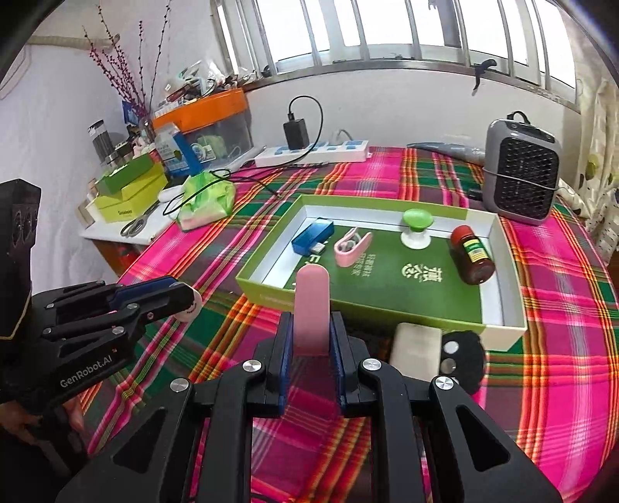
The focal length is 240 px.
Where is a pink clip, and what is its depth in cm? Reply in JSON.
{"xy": [349, 248], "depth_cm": 23.5}
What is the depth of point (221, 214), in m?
0.356
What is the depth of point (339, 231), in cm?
27.7
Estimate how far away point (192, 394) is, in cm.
6.4
